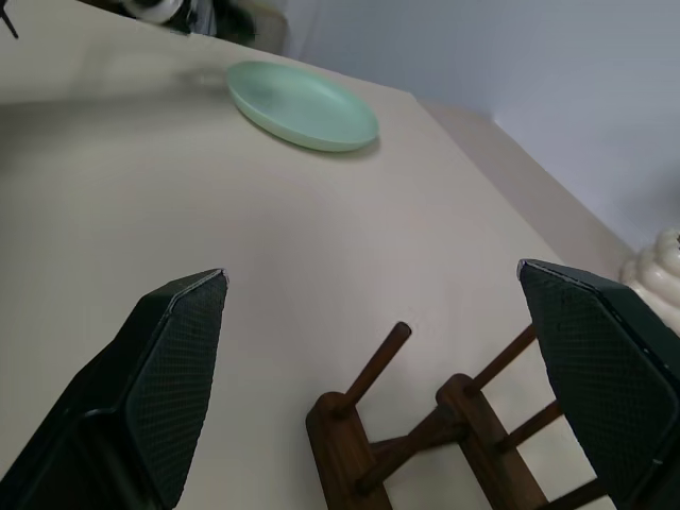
<question>How far into the scene is the surface at x=333, y=156, counting from the camera in centimetres? Answer in JSON.</question>
<answer>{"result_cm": 47}</answer>
<question>Which one is closer to the lens, the surface at x=439, y=136 or the surface at x=367, y=487, in this image? Answer in JSON.</question>
<answer>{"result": "surface at x=367, y=487"}</answer>
<question>Measure how much further back the surface at x=111, y=73 is relative to the surface at x=346, y=411. (Unit: centimetres) Answer in JSON.</question>
<answer>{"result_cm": 20}</answer>
<question>I'd like the distance from the camera to the surface at x=272, y=466. (Unit: centimetres) Answer in JSON.</question>
<answer>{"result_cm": 21}</answer>
